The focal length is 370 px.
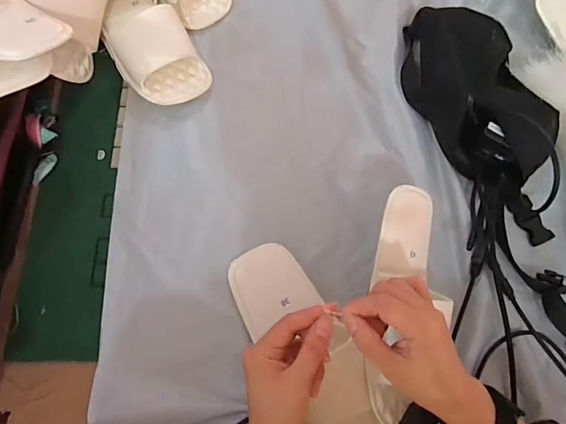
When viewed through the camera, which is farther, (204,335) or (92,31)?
(92,31)

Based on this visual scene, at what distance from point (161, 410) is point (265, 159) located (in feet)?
1.009

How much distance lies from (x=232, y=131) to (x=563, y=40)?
502mm

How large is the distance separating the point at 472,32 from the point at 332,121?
216 millimetres

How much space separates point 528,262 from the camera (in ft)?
1.528

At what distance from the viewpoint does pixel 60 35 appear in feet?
1.280

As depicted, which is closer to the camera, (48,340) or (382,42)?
(48,340)

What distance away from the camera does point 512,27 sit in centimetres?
55.5

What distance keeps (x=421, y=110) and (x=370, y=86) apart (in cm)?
7.7

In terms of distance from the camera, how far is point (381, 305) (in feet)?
0.963

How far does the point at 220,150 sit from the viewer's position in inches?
18.84

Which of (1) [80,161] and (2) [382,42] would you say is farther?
(2) [382,42]

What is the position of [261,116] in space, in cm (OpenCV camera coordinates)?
(-2.9, -12.7, 49.8)

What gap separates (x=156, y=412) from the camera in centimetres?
39.1

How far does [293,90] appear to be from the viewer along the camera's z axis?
51.6 centimetres

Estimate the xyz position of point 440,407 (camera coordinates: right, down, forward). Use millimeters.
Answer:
(121, 150, 289)

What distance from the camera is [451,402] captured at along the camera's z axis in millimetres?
286

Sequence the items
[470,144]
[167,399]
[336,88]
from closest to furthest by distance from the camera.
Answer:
[167,399] → [470,144] → [336,88]

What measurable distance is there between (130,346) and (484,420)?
0.341 m

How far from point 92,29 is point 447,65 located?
1.492ft

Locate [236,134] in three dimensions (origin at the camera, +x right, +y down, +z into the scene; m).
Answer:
(-0.060, -0.102, 0.486)

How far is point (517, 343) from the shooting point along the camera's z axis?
417mm

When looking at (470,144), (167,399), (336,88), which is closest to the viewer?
(167,399)
